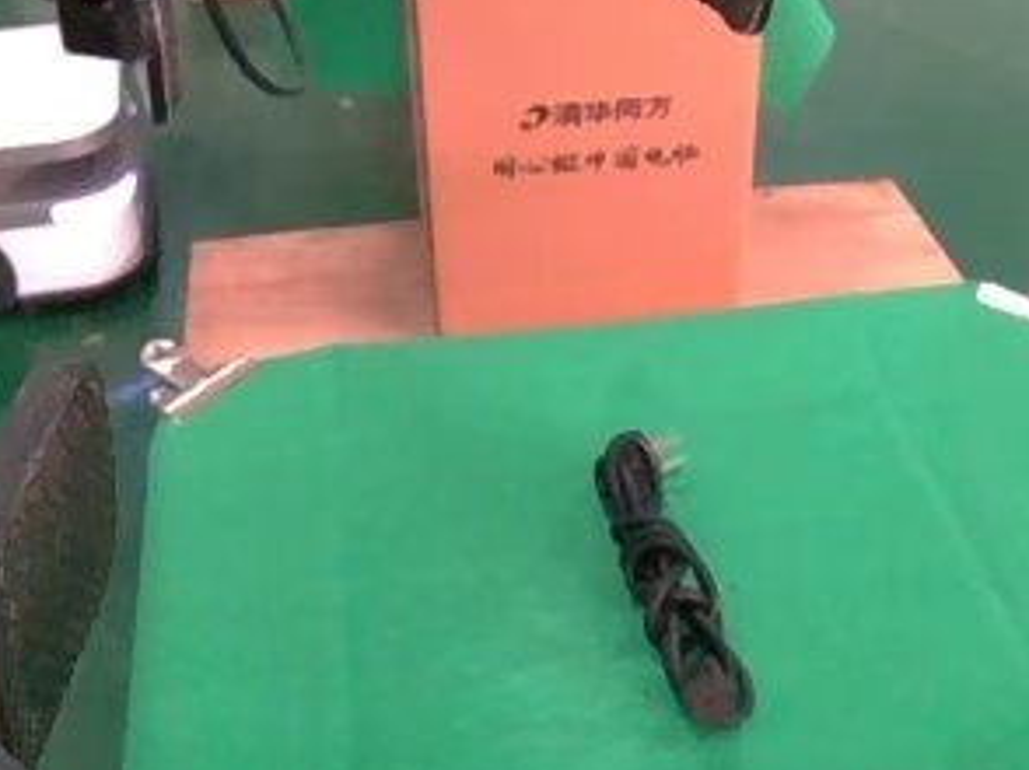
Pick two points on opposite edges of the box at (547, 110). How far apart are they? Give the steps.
True size ≈ 36.0 cm
Endpoints: (418, 110), (757, 110)
Size in the image = 757 - 418 = 339 px
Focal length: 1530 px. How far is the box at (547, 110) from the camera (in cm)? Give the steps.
Distance from the camera = focal length * true size / size in the image = 1530 * 36.0 / 339 = 162.5 cm
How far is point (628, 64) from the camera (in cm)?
157.7
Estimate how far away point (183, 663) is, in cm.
76.6
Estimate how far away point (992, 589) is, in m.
0.782
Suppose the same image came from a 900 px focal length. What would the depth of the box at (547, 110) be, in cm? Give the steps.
Distance from the camera = focal length * true size / size in the image = 900 * 36.0 / 339 = 95.6 cm
